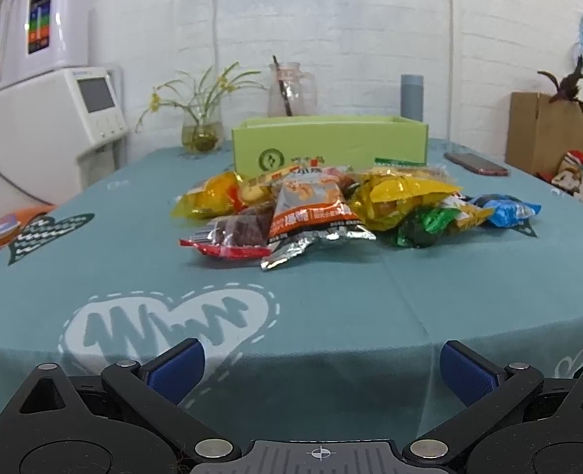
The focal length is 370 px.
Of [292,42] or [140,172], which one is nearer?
[140,172]

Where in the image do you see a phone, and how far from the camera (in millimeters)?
[477,163], 626 millimeters

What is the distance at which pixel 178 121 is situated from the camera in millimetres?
978

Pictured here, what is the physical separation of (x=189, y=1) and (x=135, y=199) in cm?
68.1

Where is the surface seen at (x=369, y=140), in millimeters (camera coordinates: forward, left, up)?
(494, -107, 136)

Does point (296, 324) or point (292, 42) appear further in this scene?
point (292, 42)

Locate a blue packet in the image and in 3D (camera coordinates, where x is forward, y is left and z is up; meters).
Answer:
(509, 210), at (0.354, -0.241, 0.032)

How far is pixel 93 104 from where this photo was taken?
79.0 cm

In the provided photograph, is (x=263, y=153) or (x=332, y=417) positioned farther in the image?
(x=263, y=153)

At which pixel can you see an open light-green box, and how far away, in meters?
(330,143), 0.495 meters

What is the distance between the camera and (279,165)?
1.662ft

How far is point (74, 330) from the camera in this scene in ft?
0.75

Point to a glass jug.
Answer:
(286, 89)

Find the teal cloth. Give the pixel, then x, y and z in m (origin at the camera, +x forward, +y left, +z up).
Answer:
(318, 307), at (0.253, -0.019, -0.049)

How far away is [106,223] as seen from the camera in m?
0.44

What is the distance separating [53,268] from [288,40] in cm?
83.6

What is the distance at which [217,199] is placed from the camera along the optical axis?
1.330ft

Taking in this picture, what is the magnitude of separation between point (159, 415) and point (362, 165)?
47.7cm

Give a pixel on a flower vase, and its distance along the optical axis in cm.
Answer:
[203,133], 85.8 cm

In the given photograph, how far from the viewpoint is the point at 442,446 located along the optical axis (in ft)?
0.19

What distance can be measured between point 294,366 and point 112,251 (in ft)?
0.82

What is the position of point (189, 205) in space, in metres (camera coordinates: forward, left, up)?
(0.400, 0.115, 0.036)

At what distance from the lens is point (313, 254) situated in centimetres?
32.9
